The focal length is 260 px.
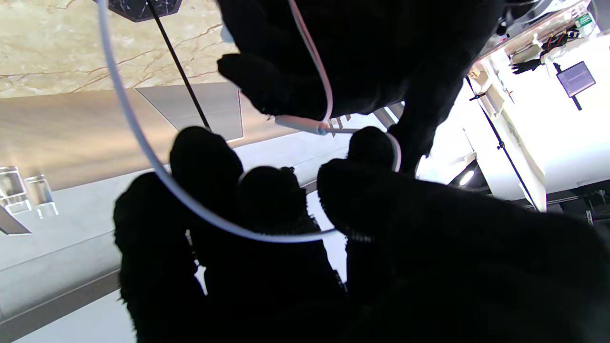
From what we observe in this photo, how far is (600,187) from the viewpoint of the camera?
3.46 metres

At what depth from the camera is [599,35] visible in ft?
6.13

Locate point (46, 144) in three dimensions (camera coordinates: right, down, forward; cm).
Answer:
(-39.8, -4.2, 39.5)

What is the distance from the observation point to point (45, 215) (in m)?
0.37

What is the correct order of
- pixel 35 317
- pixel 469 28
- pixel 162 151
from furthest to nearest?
pixel 162 151 → pixel 35 317 → pixel 469 28

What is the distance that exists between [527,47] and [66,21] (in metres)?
2.90

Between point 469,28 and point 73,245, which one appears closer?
point 469,28

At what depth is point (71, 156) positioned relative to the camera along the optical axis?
1.351 feet

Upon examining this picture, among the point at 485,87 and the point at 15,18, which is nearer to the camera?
the point at 15,18

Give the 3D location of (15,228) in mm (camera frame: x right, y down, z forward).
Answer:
(-396, 78, 347)

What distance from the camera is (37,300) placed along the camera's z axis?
33.6 centimetres

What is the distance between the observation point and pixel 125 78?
1.365 feet

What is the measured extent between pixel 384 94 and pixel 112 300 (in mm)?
475

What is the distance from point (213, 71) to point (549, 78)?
3744 millimetres

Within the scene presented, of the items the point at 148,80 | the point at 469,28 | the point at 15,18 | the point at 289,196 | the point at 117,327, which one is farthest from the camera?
the point at 148,80

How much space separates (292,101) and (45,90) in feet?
1.45

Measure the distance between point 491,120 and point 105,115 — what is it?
6.864 ft

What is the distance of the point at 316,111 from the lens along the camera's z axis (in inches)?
5.27

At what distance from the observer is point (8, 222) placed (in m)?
0.34

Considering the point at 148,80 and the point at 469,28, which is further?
the point at 148,80

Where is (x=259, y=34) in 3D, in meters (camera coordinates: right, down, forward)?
(-0.021, -0.065, 0.122)

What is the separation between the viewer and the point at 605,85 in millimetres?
2728

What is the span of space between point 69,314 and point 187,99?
0.41 m
